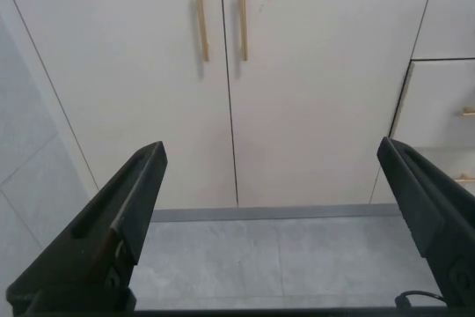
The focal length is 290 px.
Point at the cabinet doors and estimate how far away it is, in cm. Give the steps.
Pixel: (235, 105)
Endpoints: (231, 103), (394, 103)
Apparent size = 394 - 231 = 163 px
Real size ≈ 39.4 cm
Depth = focal length * real size / apparent size = 290 * 39.4 / 163 = 70.1 cm
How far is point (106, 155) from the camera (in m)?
0.78
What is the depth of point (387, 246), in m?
0.92
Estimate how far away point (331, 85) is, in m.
0.67
